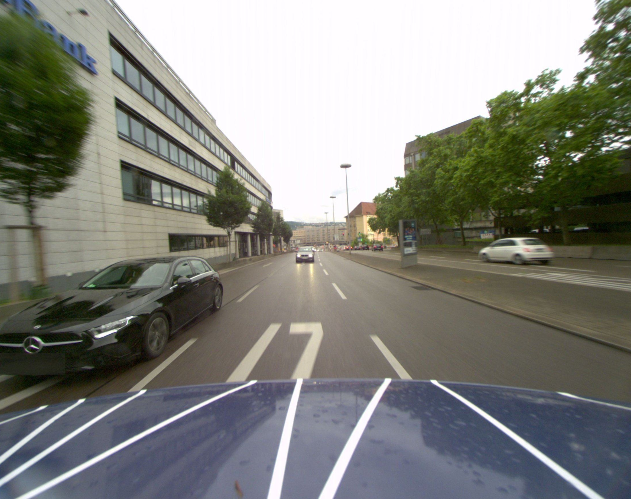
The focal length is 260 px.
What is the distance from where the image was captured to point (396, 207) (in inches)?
2095

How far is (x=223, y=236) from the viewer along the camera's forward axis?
30707 mm

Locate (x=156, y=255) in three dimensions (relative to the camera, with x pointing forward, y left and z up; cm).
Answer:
(1767, 1124, -42)

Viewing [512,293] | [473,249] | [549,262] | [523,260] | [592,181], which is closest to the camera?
[512,293]

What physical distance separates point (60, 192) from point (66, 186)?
187 mm

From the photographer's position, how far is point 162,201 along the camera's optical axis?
22050 mm

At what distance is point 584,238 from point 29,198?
4092 centimetres

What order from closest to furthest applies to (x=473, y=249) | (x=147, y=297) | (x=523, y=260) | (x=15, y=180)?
1. (x=147, y=297)
2. (x=15, y=180)
3. (x=523, y=260)
4. (x=473, y=249)

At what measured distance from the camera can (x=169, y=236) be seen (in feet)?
63.1

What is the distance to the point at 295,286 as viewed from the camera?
10.8m

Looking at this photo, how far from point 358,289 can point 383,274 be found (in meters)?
4.59

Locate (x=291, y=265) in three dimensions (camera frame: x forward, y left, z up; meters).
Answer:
(20.98, 2.01, -1.32)

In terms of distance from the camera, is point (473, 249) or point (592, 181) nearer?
point (592, 181)

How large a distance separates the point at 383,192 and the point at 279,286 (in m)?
63.8

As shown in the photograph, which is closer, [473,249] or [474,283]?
[474,283]

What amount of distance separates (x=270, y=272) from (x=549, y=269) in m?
14.4

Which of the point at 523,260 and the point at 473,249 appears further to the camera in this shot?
the point at 473,249

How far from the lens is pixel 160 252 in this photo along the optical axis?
18.1m

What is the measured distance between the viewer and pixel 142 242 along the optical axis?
16.3 metres

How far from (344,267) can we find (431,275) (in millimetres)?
7286

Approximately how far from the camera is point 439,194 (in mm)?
37573

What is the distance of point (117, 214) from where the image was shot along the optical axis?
14.2 meters

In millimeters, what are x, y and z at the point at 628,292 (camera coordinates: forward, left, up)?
(7476, -8271, -1133)
